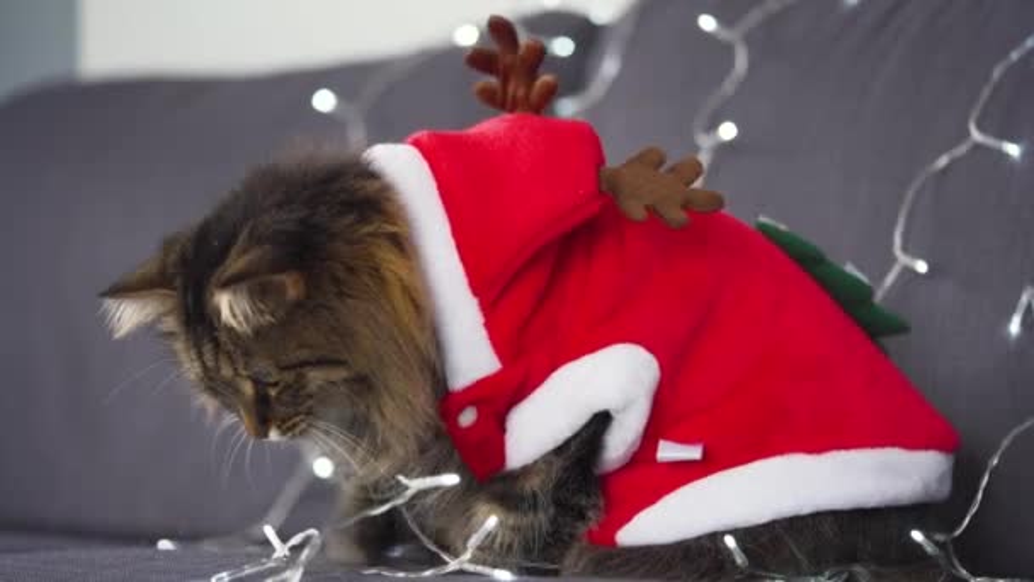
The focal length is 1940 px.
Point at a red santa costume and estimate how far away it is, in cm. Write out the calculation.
Location: (648, 344)
Edge pixels: (368, 155), (939, 497)
Size in pixels = sqrt((939 - 368)^2 + (497 - 155)^2) = 666 px
True size: about 33.6 cm
Depth = focal length * true size / size in pixels = 1940 * 33.6 / 666 = 97.9 cm
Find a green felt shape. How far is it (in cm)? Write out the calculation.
Location: (835, 281)
Edge pixels: (759, 218), (903, 332)
Size in pixels = sqrt((903 - 759)^2 + (332 - 218)^2) = 184 px
True size: about 10.0 cm
Depth = focal length * true size / size in pixels = 1940 * 10.0 / 184 = 105.4 cm
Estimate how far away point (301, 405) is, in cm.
97.3
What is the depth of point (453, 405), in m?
0.968
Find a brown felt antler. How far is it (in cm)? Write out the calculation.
Location: (659, 188)
Edge pixels: (601, 176), (723, 199)
Size in pixels = sqrt((723 - 601)^2 + (199 - 176)^2) = 124 px
True size: about 6.3 cm
Depth = focal length * true size / size in pixels = 1940 * 6.3 / 124 = 98.6 cm
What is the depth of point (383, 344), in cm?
96.2
